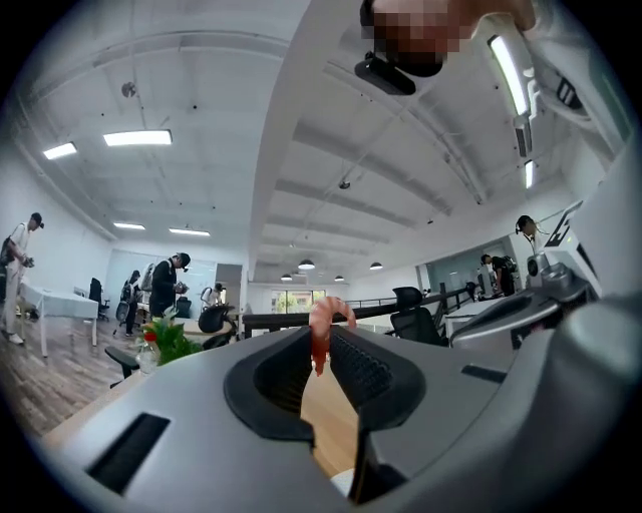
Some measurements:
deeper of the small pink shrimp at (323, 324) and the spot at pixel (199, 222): spot at pixel (199, 222)
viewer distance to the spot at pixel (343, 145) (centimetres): 238
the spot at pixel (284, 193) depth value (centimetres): 358
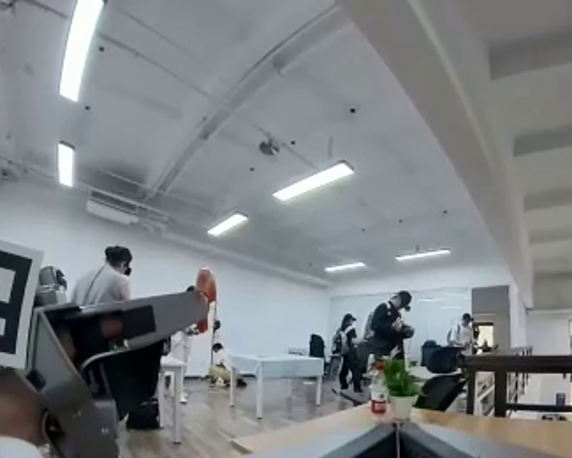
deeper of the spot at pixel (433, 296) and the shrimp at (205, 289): spot at pixel (433, 296)
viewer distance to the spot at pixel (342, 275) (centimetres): 685
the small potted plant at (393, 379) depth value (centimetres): 86
